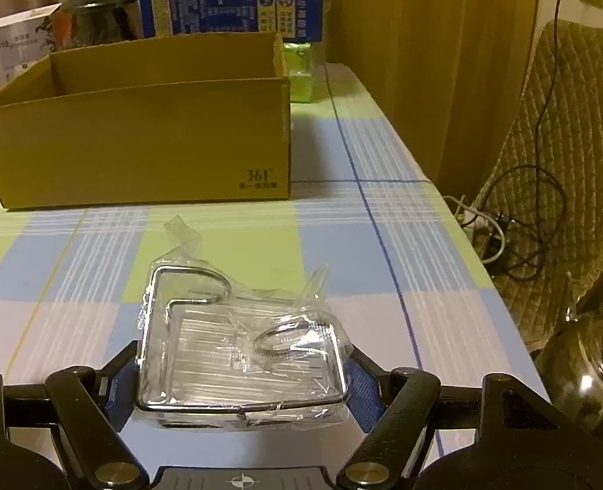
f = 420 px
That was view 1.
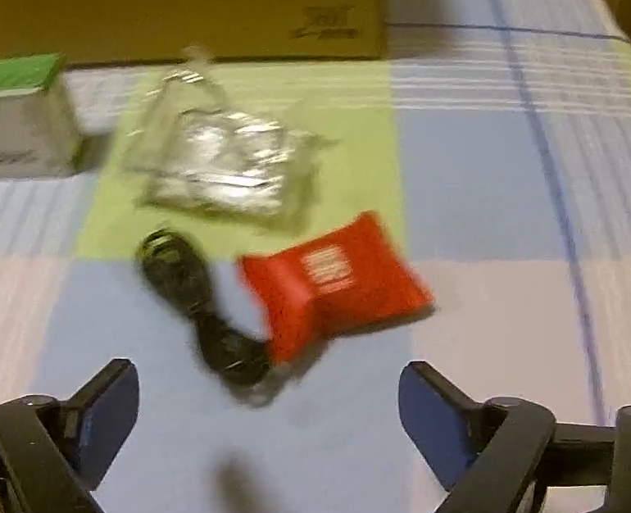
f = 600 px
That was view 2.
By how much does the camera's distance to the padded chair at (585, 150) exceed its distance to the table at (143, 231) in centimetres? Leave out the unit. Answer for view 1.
25.6
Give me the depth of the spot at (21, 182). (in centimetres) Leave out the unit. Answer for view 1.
38.7
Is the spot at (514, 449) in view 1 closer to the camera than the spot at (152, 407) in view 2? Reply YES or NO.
YES
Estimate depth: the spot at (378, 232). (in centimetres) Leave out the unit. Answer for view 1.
40.1
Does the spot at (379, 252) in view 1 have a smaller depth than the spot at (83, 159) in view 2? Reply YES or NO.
NO
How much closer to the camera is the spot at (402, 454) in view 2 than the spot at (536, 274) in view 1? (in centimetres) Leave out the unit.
59.0
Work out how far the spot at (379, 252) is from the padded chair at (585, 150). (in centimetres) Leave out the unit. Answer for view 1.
56.1
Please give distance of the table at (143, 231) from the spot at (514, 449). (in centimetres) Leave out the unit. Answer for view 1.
38.3
